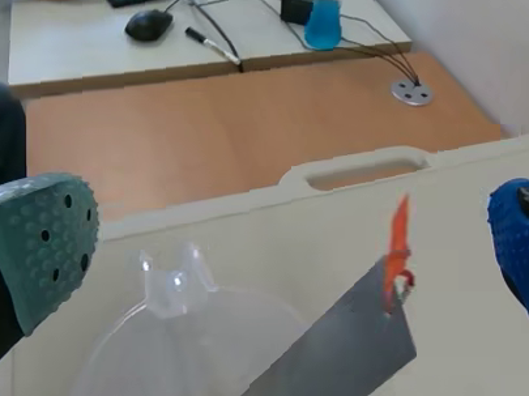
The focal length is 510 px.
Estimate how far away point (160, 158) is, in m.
0.693
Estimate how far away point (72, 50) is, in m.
0.830
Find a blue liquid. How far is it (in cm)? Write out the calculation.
Position in the image: (323, 30)
Opposite edges: (307, 22), (340, 22)
Apparent span = 340 - 307 = 33 px
True span: about 5.8 cm
Distance from the camera = focal length * true span / apparent span = 510 * 5.8 / 33 = 89.6 cm
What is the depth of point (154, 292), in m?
0.219
